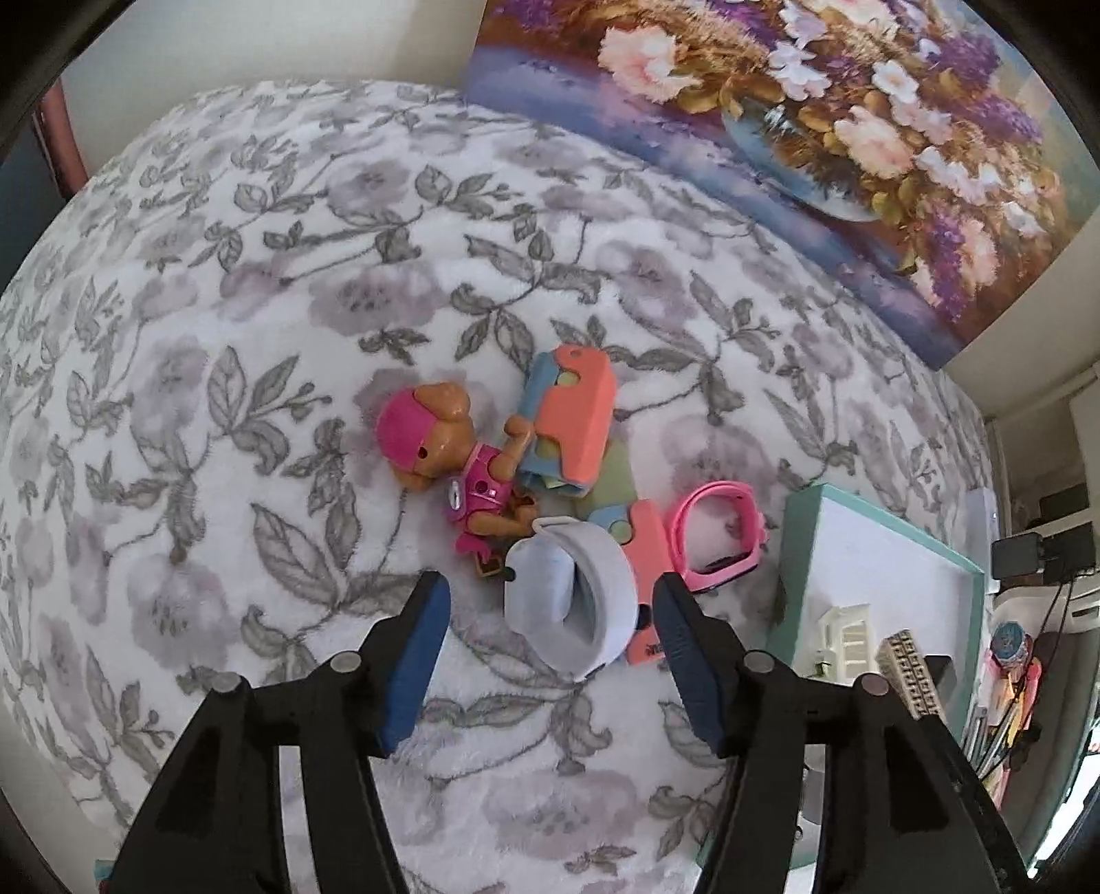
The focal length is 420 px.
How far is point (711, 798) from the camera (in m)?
0.165
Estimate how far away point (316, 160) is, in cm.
22.9
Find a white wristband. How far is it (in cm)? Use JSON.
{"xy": [575, 606], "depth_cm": 15.5}
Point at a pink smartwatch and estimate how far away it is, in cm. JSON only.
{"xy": [722, 537], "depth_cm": 20.8}
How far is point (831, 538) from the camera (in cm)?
22.2
